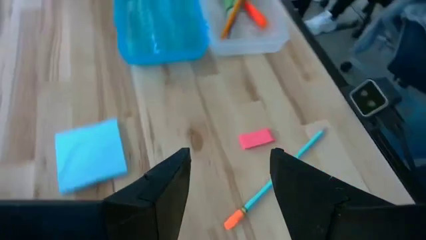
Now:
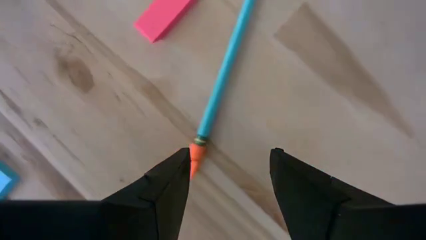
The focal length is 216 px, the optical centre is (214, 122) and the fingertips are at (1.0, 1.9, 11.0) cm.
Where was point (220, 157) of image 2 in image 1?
[248, 227]
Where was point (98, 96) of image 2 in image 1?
[199, 157]
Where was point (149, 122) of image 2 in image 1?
[219, 185]
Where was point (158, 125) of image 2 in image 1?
[223, 189]
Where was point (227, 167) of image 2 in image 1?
[249, 235]
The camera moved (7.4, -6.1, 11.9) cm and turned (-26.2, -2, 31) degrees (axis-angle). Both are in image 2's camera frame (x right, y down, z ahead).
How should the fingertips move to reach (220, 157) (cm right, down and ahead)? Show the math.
Match in image 1: (248, 227)
Lens distortion: small
With the camera's turn undone = (248, 227) rotated by (26.2, 2, -31) degrees = (273, 95)
Disparity in y = 95 - 157 = -62 px
Pixels from centre = 95 - 122 = -27 px
Depth = (focal length * move down - pixels from centre * move ahead) / disparity = (216 * (-6.1) - (-27) * 11.9) / (-62) = (-1317.6 - (-321.3)) / (-62) = -996.3 / (-62) = 16.1 cm
Right of the camera = (x - centre x) * depth / focal length = (220 - 214) * 16.1 / 216 = 0.4 cm
Down from the camera = (y - centre y) * depth / focal length = (157 - 122) * 16.1 / 216 = 2.6 cm
Offset = (right, down, depth) - fingertips = (0.4, 2.6, 16.1) - (1.0, 1.9, 11.0) = (-0.6, 0.7, 5.1) cm
Between the fingers? no
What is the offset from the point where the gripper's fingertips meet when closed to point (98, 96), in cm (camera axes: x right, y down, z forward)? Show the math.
Match in image 1: (199, 157)
Lens distortion: small
With the camera's turn undone = (199, 157) rotated by (26.2, 2, -31) degrees = (200, 62)
Disparity in x = 200 - 98 = 102 px
Pixels from centre = 200 - 214 = -14 px
Depth = (focal length * move right - pixels from centre * move ahead) / disparity = (216 * 7.4 - (-14) * 11.9) / 102 = (1598.4 - (-166.6)) / 102 = 1765 / 102 = 17.3 cm
Right of the camera = (x - centre x) * depth / focal length = (98 - 214) * 17.3 / 216 = -9.3 cm
Down from the camera = (y - centre y) * depth / focal length = (96 - 122) * 17.3 / 216 = -2.1 cm
Offset = (right, down, depth) - fingertips = (-9.3, -2.1, 17.3) - (1.0, 1.9, 11.0) = (-10.3, -4.0, 6.3) cm
Between the fingers? no
